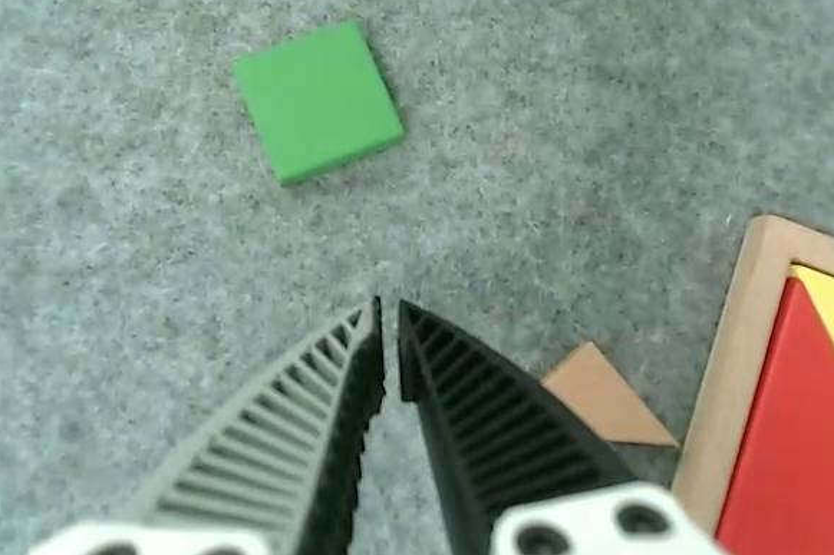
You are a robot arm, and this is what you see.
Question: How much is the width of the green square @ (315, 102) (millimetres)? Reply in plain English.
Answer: The estimated width of the green square @ (315, 102) is 36 mm.

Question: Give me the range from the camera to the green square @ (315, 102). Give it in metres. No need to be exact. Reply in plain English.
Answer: The green square @ (315, 102) has a depth from the camera of 0.17 m.

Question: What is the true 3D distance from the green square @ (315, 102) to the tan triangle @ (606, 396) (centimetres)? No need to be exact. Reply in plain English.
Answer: The estimated distance from the tan triangle @ (606, 396) to the green square @ (315, 102) is 11 cm.

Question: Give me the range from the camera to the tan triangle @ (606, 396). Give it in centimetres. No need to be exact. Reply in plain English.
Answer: The z-distance from the camera to the tan triangle @ (606, 396) is 17 cm.

